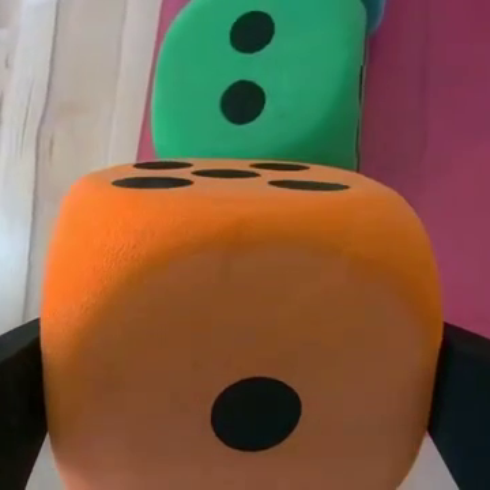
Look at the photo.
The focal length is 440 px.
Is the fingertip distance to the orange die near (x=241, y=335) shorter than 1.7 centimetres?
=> no
